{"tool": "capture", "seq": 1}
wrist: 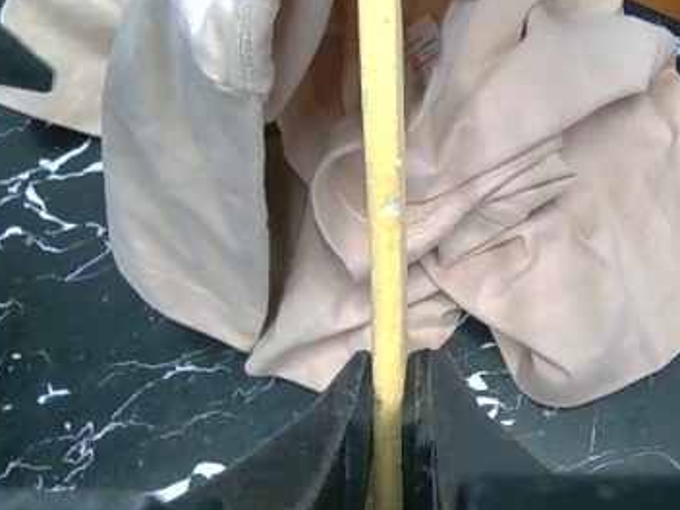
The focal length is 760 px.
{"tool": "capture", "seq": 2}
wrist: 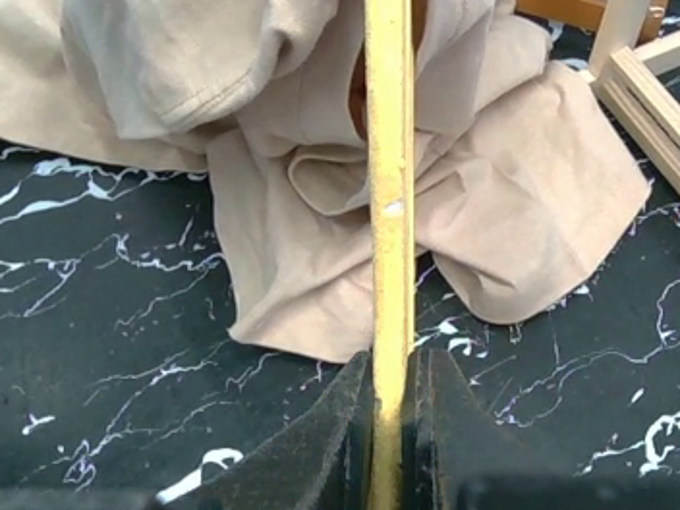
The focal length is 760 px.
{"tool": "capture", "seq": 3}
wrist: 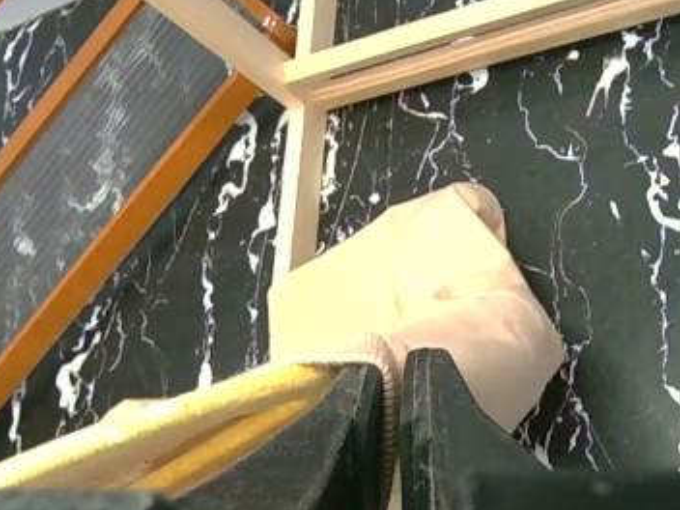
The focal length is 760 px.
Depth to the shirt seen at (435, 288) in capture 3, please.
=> 36.9 cm
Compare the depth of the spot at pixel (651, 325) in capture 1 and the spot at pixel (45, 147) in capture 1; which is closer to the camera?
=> The spot at pixel (651, 325) in capture 1
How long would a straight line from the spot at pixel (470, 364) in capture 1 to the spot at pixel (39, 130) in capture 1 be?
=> 29.3 cm
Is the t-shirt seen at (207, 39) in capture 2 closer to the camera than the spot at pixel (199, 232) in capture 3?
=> Yes
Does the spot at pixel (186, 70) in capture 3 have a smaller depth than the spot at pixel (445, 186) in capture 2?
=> No
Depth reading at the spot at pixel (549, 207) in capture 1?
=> 36.2 cm
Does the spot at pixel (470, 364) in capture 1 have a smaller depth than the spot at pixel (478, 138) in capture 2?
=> Yes
